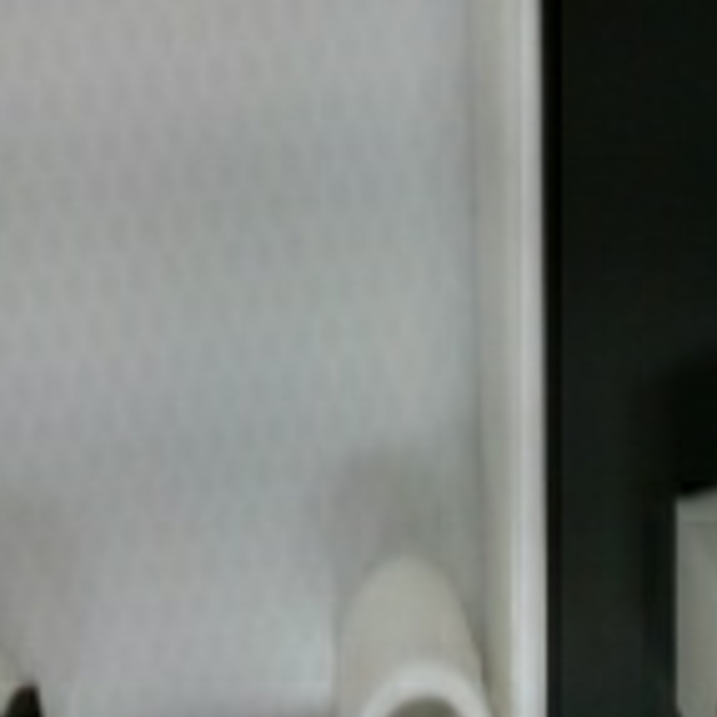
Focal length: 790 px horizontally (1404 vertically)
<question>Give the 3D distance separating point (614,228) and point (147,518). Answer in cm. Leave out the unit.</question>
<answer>11.1</answer>
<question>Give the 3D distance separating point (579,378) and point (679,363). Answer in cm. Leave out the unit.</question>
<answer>2.4</answer>
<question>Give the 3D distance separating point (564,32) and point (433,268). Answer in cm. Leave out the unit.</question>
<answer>3.9</answer>
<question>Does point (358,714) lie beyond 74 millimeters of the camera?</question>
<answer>yes</answer>
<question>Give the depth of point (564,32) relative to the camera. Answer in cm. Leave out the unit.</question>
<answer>17.0</answer>
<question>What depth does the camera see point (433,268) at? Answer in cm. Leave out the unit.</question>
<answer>17.2</answer>
